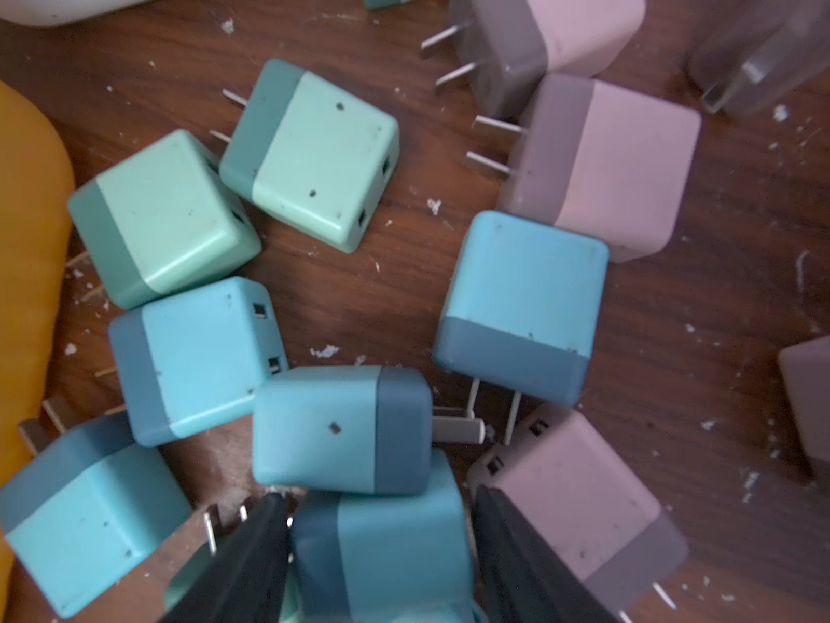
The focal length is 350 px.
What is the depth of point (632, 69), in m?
0.135
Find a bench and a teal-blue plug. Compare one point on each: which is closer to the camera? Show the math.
Bench: pixel (341, 302), depth ≈ 13.8 cm
Teal-blue plug: pixel (382, 549), depth ≈ 8.7 cm
Depths: 8.7 < 13.8
Closer to the camera: teal-blue plug
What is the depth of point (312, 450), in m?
0.094
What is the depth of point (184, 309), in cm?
11.5
